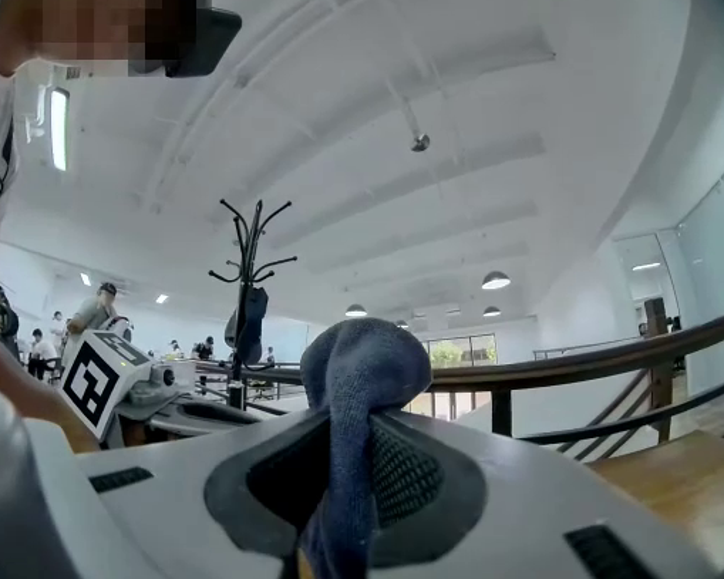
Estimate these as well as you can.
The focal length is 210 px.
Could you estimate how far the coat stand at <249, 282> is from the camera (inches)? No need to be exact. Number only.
33
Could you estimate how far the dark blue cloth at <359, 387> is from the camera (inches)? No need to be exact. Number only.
4
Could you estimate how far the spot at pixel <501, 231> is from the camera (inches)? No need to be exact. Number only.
183
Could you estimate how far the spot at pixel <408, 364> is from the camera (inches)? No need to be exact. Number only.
4
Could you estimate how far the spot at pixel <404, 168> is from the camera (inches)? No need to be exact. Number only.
136
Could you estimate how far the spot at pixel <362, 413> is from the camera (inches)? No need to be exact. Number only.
4
